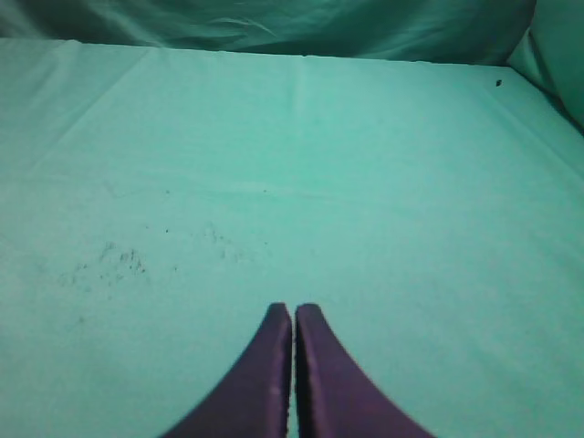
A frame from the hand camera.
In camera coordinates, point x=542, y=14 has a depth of 61 centimetres.
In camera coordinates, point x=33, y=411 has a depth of 24 centimetres.
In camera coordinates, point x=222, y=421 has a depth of 7 centimetres.
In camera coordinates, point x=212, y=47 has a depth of 72 centimetres.
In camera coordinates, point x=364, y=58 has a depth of 67 centimetres.
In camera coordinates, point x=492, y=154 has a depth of 46 centimetres.
